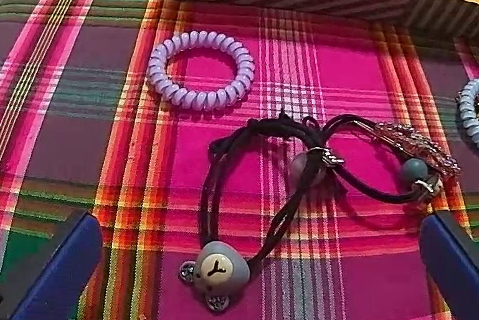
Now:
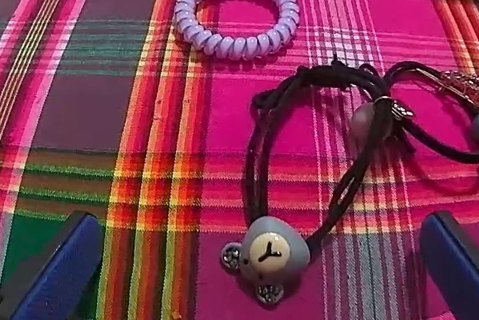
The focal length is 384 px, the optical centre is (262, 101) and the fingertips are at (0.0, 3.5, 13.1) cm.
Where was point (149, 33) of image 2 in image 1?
[126, 83]
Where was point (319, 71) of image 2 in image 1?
[266, 124]
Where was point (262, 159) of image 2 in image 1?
[214, 195]
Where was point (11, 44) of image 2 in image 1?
[6, 83]
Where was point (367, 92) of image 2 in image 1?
[304, 143]
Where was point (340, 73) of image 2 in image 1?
[283, 126]
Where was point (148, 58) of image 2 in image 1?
[125, 105]
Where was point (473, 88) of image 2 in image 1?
[402, 139]
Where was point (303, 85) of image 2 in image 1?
[252, 134]
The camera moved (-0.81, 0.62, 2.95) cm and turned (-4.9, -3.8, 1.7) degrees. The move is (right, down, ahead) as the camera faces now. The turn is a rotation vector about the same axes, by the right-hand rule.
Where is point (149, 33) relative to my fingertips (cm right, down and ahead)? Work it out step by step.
Match in image 1: (126, 83)
Lens distortion: too large to triangulate
Estimated depth ≈ 16.0 cm
Right of the camera ≈ -4.9 cm
Down from the camera ≈ -2.9 cm
From the fingertips = (right, down, depth) - fingertips = (-4.9, -2.9, 16.0) - (0.0, 3.5, 13.1) = (-4.9, -6.4, 2.9) cm
Between the fingers? no
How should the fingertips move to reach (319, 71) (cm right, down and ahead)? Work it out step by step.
Match in image 1: (266, 124)
Lens distortion: too large to triangulate
Estimated depth ≈ 14.3 cm
Right of the camera = (x - centre x) · depth / focal length = (319 - 262) · 14.3 / 384 = 2.1 cm
Down from the camera = (y - centre y) · depth / focal length = (71 - 101) · 14.3 / 384 = -1.1 cm
From the fingertips = (right, down, depth) - fingertips = (2.1, -1.1, 14.3) - (0.0, 3.5, 13.1) = (2.1, -4.6, 1.2) cm
Between the fingers? no
